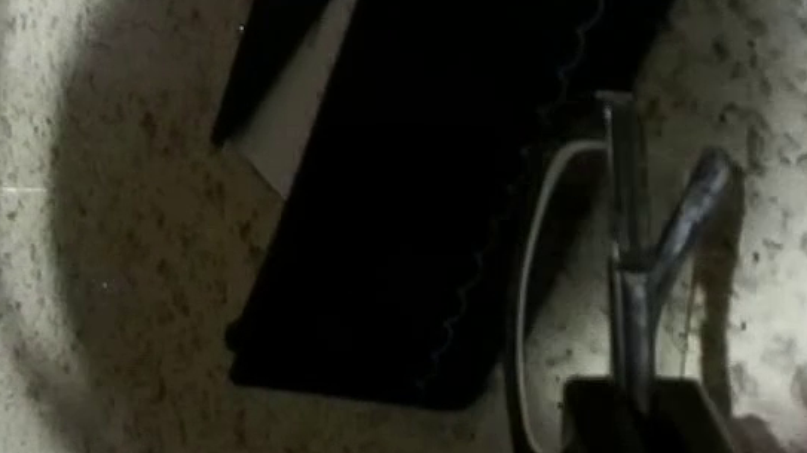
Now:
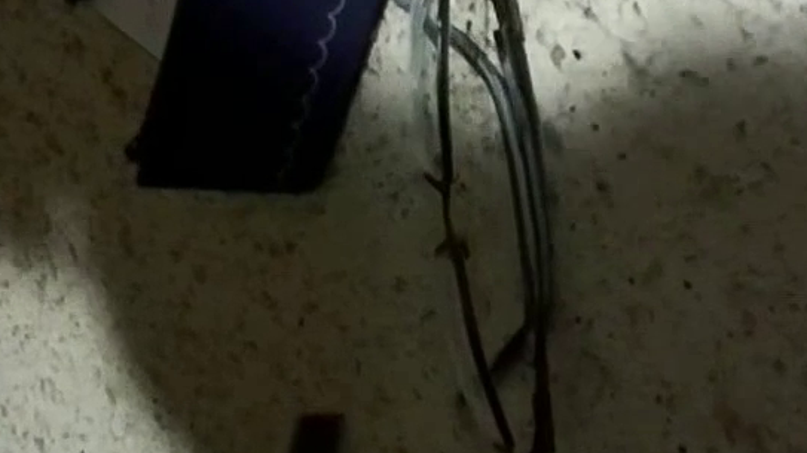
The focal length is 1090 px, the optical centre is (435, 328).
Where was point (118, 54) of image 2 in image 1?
[259, 206]
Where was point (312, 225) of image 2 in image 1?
[457, 451]
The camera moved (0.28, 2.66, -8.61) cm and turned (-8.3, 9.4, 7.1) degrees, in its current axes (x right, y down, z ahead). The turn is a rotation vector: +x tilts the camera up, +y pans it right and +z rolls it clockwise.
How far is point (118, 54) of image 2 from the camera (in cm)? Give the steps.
In image 1: (259, 206)
Lens distortion: small
Corrected for the turn = (259, 206) rotated by (8.3, -9.4, -7.1) degrees = (36, 70)
Parallax in x = 36 - 118 = -82 px
Pixels from centre = 36 - 435 = -399 px
Depth = (focal length × move right - pixels from centre × move ahead) / parallax = (1090 × 0.28 - (-399) × (-8.61)) / (-82) = (305.2 - 3435.39) / (-82) = -3130.19 / (-82) = 38.2 cm
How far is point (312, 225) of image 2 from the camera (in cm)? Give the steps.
In image 1: (457, 451)
Lens distortion: small
Corrected for the turn = (457, 451) rotated by (8.3, -9.4, -7.1) degrees = (283, 301)
Parallax in y = 301 - 225 = 76 px
Pixels from centre = 301 - 328 = -27 px
Depth = (focal length × move down - pixels from centre × move ahead) / parallax = (1090 × 2.66 - (-27) × (-8.61)) / 76 = (2899.4 - 232.47) / 76 = 2666.93 / 76 = 35.1 cm
